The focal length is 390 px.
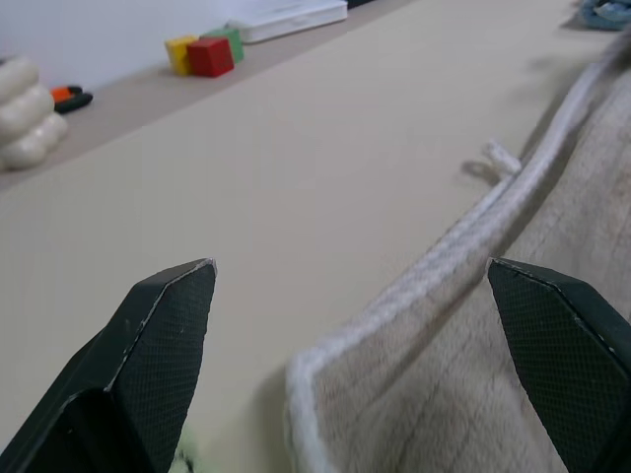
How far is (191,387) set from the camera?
82 mm

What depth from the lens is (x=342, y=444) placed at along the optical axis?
0.12 metres

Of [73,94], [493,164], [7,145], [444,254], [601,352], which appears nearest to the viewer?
[601,352]

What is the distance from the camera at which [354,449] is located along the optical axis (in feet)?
0.39

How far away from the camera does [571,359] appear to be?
0.07 metres

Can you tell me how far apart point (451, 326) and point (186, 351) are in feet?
0.35

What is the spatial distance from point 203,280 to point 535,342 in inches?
2.94

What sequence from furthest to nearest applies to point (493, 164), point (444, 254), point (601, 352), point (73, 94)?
point (73, 94), point (493, 164), point (444, 254), point (601, 352)

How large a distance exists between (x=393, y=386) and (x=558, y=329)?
0.234 feet

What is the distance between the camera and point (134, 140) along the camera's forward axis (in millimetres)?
377

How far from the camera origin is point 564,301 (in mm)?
72

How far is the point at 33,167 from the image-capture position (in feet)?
1.18

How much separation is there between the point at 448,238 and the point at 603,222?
2.99 inches

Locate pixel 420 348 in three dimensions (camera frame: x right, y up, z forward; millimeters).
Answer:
(39, -42, 144)

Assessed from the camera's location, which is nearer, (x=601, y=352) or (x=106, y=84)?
(x=601, y=352)

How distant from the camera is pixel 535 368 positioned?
0.263 feet

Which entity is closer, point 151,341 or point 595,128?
point 151,341

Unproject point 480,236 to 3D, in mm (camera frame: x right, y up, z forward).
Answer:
(82, 1, 193)

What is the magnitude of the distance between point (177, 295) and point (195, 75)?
0.52 metres

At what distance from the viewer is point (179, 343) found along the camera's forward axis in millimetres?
76

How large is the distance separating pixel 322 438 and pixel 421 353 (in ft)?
0.15

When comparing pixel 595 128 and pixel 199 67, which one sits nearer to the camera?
pixel 595 128

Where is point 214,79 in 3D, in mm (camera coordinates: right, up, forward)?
(-133, 205, 501)
